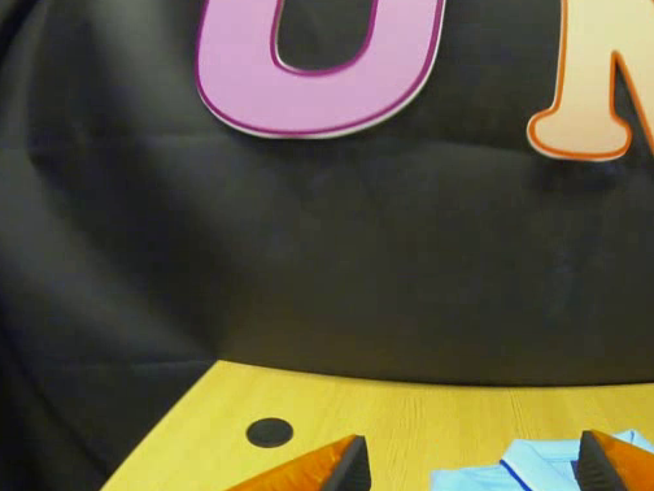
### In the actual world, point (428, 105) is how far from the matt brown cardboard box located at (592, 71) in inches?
I'd need a view that shows the matt brown cardboard box, and this one doesn't.

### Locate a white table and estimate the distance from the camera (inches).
I can't answer that: there isn't a white table in the photo.

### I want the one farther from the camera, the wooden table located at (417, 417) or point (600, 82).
Farther: the wooden table located at (417, 417)

